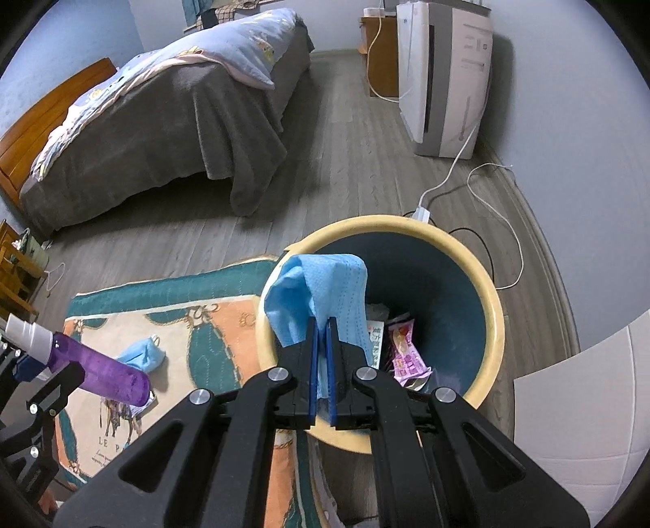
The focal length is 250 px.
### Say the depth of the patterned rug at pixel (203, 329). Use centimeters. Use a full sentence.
From where the picture was taken, the patterned rug at pixel (203, 329) is about 27.2 centimeters away.

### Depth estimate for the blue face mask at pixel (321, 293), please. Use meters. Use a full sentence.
The blue face mask at pixel (321, 293) has a depth from the camera of 0.115 meters.

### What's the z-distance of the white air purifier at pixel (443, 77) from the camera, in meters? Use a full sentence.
The range from the camera to the white air purifier at pixel (443, 77) is 0.520 meters.

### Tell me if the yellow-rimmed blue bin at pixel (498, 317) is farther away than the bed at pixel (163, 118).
nope

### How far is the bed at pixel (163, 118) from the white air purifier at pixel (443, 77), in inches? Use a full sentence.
The straight-line distance between the bed at pixel (163, 118) and the white air purifier at pixel (443, 77) is 31.9 inches.

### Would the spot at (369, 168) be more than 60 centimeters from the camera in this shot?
yep

